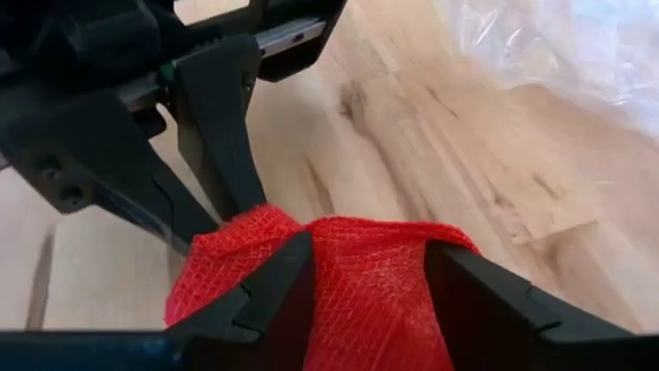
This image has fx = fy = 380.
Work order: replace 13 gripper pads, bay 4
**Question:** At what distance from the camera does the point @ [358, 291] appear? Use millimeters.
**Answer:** 98

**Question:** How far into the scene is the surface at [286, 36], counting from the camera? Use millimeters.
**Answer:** 147

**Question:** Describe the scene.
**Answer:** A black gripper's fingers at the bottom edge are at a piece of red, mesh-like fabric, and another black mechanical gripper reaches in from the upper left to touch it. Behind them is a light wood-grain surface. Some clear, crinkled plastic lies at the upper right.

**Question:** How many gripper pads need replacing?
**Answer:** 13 gripper pads

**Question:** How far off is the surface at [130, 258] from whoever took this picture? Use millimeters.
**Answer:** 136

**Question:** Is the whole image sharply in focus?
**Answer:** No, it's somewhat soft and blurry in places.

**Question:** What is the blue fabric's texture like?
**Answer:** The fabric is red, not blue; it looks mesh-like.

